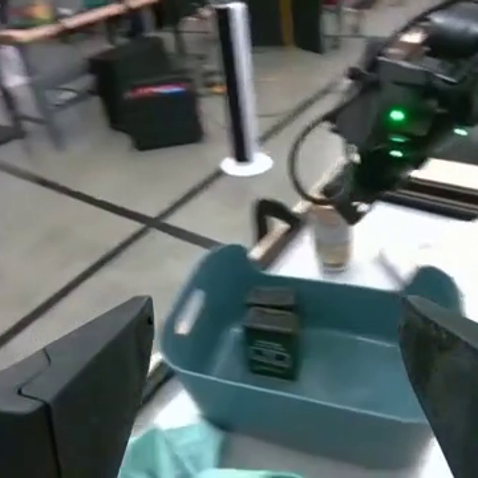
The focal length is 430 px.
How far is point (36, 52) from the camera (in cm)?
329.3
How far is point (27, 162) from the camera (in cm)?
318.3
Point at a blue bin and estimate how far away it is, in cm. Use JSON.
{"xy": [341, 416], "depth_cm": 34.0}
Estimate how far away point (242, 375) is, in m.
0.504
